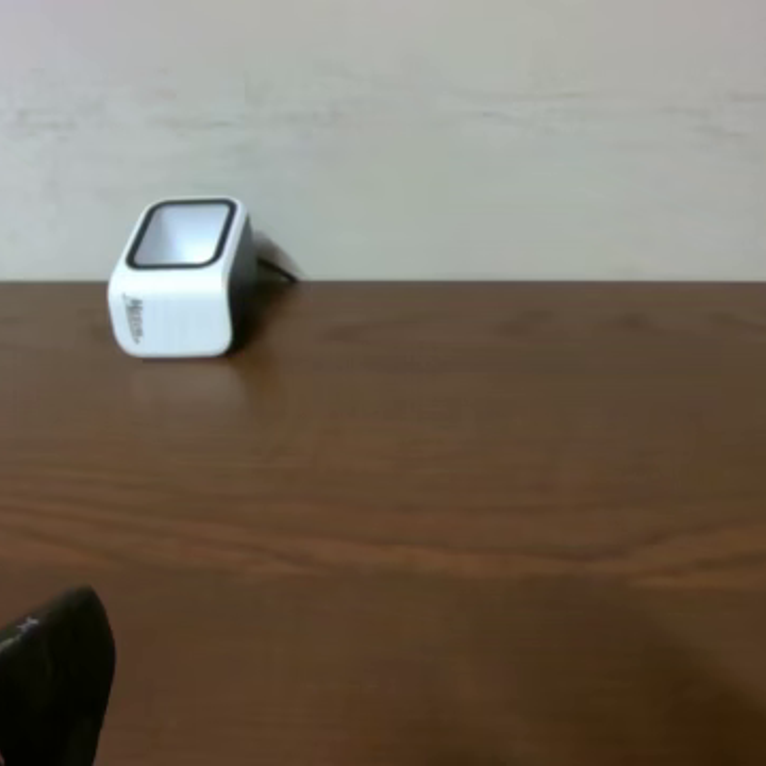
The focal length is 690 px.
Q: lateral offset of the white barcode scanner from the end effector's fingertips. [inches] Roughly is fine. -> left 7 inches
How far must I push the gripper forward so the fingertips line up with the white barcode scanner in inches? Roughly is fine. -> approximately 16 inches
